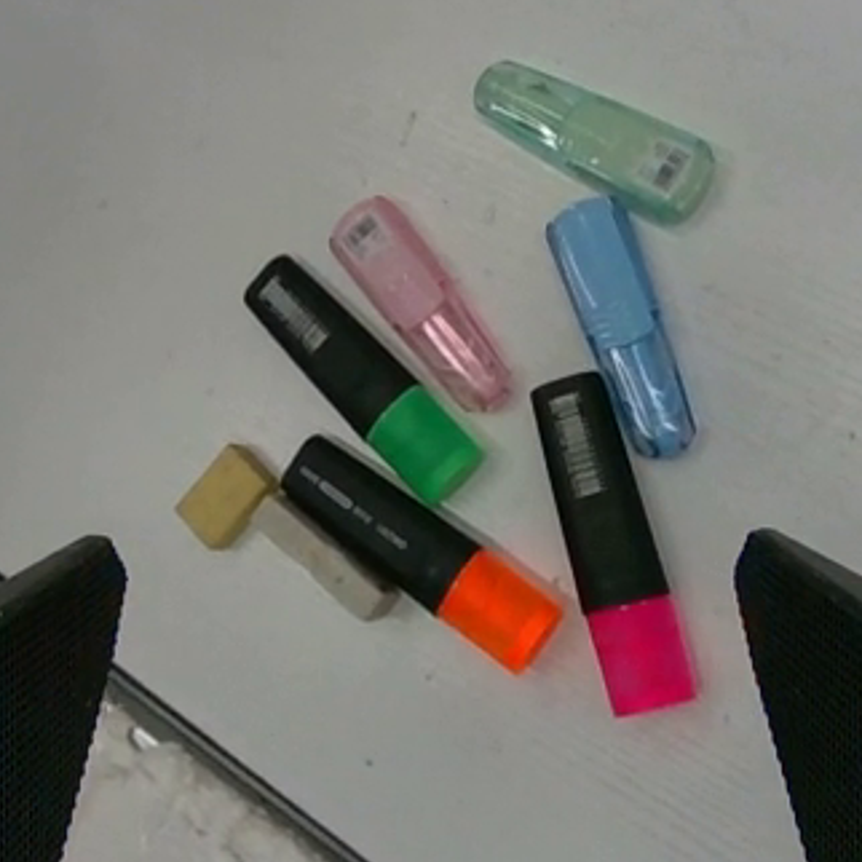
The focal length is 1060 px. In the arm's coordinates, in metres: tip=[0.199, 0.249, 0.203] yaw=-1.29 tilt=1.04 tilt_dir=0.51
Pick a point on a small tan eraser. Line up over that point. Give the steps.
Small tan eraser: pixel (218, 504)
Spot straight below the gripper: (653, 533)
Error right in the image ≈ -0.150 m
Error up in the image ≈ 0.011 m
Image right, in the arm's axes = (cos(yaw), sin(yaw)) = (cos(-1.29), sin(-1.29)) = (0.277, -0.961)
Image up, in the arm's axes = (-sin(yaw), cos(yaw)) = (0.961, 0.277)
Move = error right × image right + error up × image up = -0.150 × (0.277, -0.961) + 0.011 × (0.961, 0.277) = (-0.031, 0.147) m
Target = tip + move = (0.199, 0.249) + (-0.031, 0.147) = (0.168, 0.396) m
Length of the move = √((-0.031)² + 0.147²) = 0.150 m
Lined up already (within 0.02 m)? 0.150 ≥ 0.02, so no
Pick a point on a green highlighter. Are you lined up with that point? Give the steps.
Green highlighter: pixel (338, 352)
Spot straight below the gripper: (653, 533)
Error right in the image ≈ -0.103 m
Error up in the image ≈ 0.061 m
Image right, in the arm's axes = (cos(yaw), sin(yaw)) = (cos(-1.29), sin(-1.29)) = (0.277, -0.961)
Image up, in the arm's axes = (-sin(yaw), cos(yaw)) = (0.961, 0.277)
Move = error right × image right + error up × image up = -0.103 × (0.277, -0.961) + 0.061 × (0.961, 0.277) = (0.030, 0.116) m
Target = tip + move = (0.199, 0.249) + (0.030, 0.116) = (0.229, 0.365) m
Length of the move = √(0.030² + 0.116²) = 0.120 m
Lined up (within 0.02 m)? 0.120 ≥ 0.02, so no
